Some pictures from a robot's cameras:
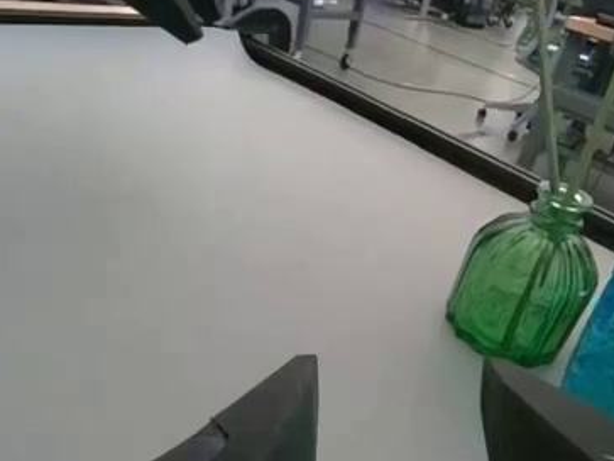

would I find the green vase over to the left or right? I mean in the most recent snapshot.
right
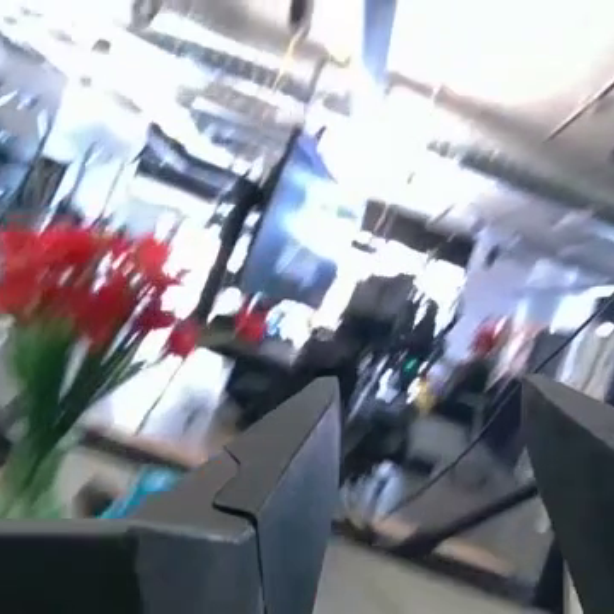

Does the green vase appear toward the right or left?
left
